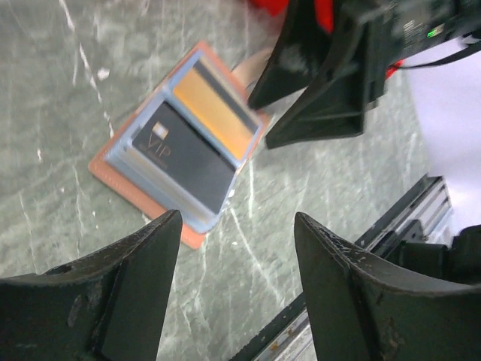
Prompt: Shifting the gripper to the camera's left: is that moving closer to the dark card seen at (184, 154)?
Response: yes

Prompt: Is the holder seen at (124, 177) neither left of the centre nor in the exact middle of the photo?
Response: no

